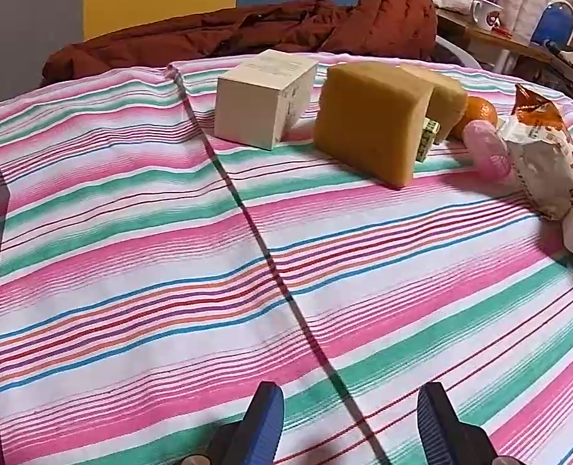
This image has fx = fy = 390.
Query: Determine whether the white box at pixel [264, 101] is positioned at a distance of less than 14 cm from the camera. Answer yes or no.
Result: no
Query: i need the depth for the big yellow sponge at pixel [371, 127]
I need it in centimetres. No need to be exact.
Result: The big yellow sponge at pixel [371, 127] has a depth from the camera of 25 cm.
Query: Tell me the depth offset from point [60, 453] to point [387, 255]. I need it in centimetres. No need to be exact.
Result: Seen from the camera, point [387, 255] lies further off than point [60, 453] by about 9 cm.
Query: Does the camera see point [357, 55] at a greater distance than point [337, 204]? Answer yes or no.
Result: yes
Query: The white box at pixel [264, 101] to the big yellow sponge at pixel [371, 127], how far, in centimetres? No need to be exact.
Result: The white box at pixel [264, 101] and the big yellow sponge at pixel [371, 127] sit about 8 cm from each other.
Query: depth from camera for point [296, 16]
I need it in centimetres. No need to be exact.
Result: From the look of it, point [296, 16] is 82 cm from the camera.
